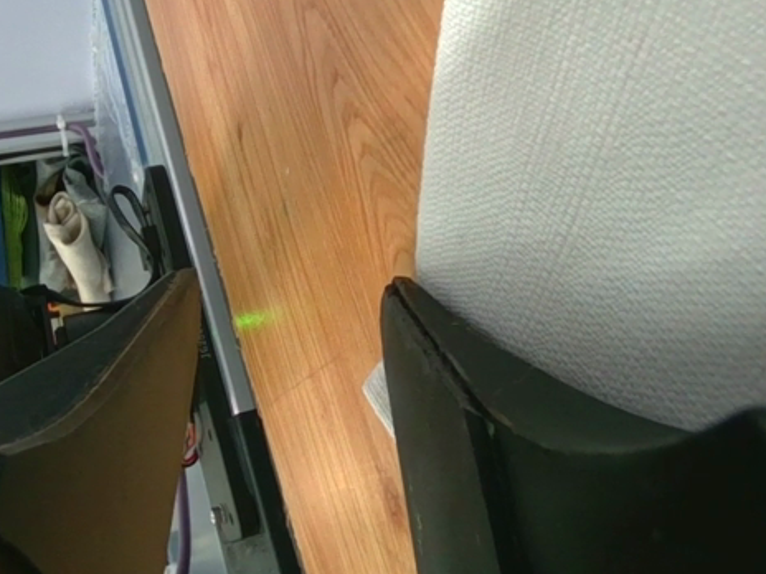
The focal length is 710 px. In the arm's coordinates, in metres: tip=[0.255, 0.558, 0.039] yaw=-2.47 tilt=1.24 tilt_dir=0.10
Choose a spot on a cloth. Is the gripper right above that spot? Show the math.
Cloth: at (713, 213)
Where the gripper would land: (391, 262)
Gap right in the picture ≈ 0.075 m
Gap up in the picture ≈ 0.038 m
Picture right, in the arm's axes = (cos(yaw), sin(yaw)) = (cos(-2.47), sin(-2.47)) = (-0.783, -0.622)
Picture up, in the arm's axes = (-sin(yaw), cos(yaw)) = (0.622, -0.783)
Move = gap right × picture right + gap up × picture up = 0.075 × (-0.783, -0.622) + 0.038 × (0.622, -0.783) = (-0.035, -0.076) m
Goal = tip + move = (0.255, 0.558) + (-0.035, -0.076) = (0.220, 0.482) m
Length of the move = √((-0.035)² + (-0.076)²) = 0.084 m
Lined up (within 0.02 m)? 0.084 ≥ 0.02, so no
